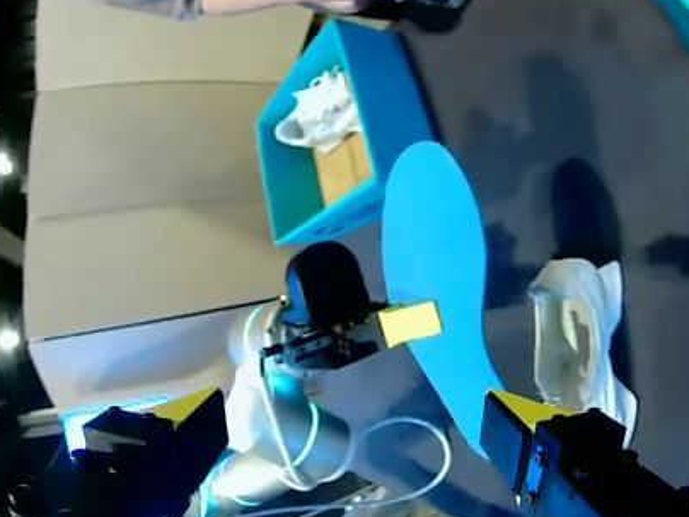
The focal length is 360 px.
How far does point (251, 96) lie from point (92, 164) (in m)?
1.118

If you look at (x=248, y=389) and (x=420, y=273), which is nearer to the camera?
(x=420, y=273)

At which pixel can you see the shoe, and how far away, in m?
(573, 331), 0.353 m

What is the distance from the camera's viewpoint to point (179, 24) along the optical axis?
62.69 inches

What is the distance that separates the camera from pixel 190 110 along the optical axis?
1953mm

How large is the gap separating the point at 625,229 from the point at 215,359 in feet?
6.301

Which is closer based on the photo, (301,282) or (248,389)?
(301,282)

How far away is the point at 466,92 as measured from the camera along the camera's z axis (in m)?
0.468

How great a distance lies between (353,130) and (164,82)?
1889mm

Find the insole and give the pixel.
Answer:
(442,272)

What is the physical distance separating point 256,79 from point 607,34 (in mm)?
2334

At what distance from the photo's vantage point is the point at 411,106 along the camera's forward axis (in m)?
0.522

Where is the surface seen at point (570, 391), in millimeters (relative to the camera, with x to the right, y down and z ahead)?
(277, 163, 356)

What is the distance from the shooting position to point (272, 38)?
77.44 inches

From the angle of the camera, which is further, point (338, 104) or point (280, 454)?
point (338, 104)

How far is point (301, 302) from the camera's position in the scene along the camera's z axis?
1.032ft

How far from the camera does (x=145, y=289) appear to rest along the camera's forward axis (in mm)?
1610

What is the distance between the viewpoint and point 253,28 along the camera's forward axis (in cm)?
184.6

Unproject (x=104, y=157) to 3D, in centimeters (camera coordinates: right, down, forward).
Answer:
(-137.3, -57.8, 166.5)
